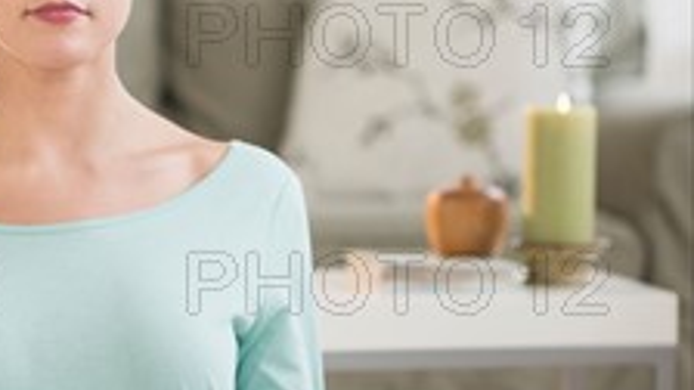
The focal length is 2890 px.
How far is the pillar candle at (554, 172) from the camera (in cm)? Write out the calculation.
Edges: (562, 97), (559, 248)
True span ≈ 15.8 cm
Span in pixels = √((562 − 559)² + (248 − 97)²) = 151 px
Depth = focal length × true span ÷ span in pixels = 2890 × 15.8 ÷ 151 = 302.4 cm
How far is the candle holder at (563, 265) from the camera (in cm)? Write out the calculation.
Edges: (516, 259), (600, 259)
True span ≈ 8.8 cm
Span in pixels = 600 − 516 = 84 px
Depth = focal length × true span ÷ span in pixels = 2890 × 8.8 ÷ 84 = 302.8 cm
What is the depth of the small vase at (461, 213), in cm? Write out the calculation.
Edges: (424, 217), (508, 217)
True span ≈ 9.0 cm
Span in pixels = 508 − 424 = 84 px
Depth = focal length × true span ÷ span in pixels = 2890 × 9.0 ÷ 84 = 309.6 cm
